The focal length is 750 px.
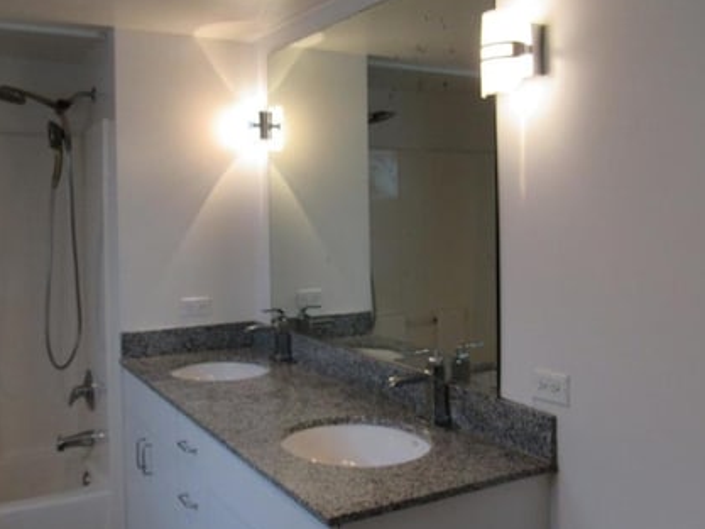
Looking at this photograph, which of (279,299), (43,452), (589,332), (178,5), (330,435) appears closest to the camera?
(589,332)

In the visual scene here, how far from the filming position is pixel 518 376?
190 centimetres

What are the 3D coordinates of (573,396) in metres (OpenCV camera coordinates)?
(0.52, 0.31, 1.74)

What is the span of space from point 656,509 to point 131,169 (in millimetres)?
2370

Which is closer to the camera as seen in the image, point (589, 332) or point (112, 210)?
point (589, 332)

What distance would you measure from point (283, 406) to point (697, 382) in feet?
4.28

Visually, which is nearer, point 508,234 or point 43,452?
point 508,234

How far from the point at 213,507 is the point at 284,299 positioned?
1168mm

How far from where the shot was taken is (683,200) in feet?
4.69

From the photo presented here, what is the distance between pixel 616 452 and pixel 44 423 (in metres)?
3.15

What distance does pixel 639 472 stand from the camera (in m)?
1.57

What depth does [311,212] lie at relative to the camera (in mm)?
3028

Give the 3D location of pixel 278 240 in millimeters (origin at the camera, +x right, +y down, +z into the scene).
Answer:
(-318, -104, 3266)

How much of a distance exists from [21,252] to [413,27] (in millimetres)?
2482

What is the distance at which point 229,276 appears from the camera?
11.0ft

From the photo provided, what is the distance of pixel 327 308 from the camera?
2.94 meters

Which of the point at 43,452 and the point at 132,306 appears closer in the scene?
the point at 132,306

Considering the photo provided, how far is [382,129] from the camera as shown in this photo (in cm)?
258

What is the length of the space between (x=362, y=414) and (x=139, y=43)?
1839mm

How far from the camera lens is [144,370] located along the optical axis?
9.75 ft

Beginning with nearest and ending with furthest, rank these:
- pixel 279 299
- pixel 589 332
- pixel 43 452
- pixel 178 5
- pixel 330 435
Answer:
pixel 589 332, pixel 330 435, pixel 178 5, pixel 279 299, pixel 43 452

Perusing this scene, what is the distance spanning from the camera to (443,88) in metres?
2.19

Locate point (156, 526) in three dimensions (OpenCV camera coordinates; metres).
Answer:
(-0.70, 0.93, 2.79)
